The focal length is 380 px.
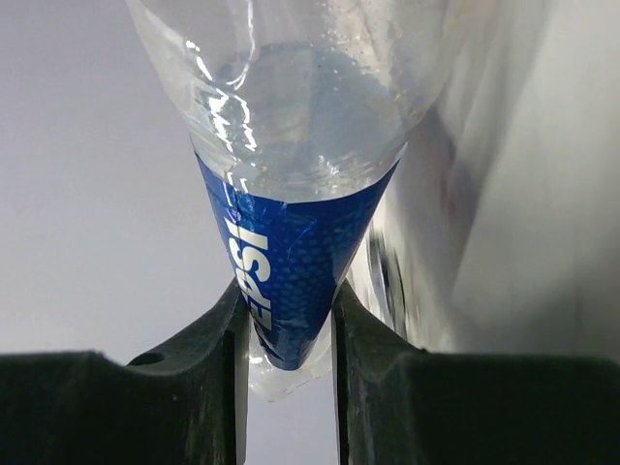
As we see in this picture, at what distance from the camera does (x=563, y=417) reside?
0.031 meters

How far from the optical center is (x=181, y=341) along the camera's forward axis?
85 mm

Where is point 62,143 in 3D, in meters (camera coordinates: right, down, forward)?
(-0.183, -0.067, 0.274)

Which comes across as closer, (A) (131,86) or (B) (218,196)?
(B) (218,196)

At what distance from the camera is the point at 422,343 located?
0.536ft

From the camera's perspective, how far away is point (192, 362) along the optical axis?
0.068m

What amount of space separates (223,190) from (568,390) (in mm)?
68

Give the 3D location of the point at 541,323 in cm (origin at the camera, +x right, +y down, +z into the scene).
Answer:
(4.1, 1.6, 6.8)

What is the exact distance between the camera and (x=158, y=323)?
568mm

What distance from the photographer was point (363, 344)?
8.1 cm

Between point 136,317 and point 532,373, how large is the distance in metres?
0.587

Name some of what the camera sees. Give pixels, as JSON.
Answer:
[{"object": "clear bottle", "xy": [291, 126]}]

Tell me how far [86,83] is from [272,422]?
50.7cm

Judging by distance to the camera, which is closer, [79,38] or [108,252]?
[79,38]

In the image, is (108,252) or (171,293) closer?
(108,252)

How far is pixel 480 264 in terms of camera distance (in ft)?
0.291

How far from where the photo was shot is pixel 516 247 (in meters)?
0.071

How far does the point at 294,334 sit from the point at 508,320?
0.060 m
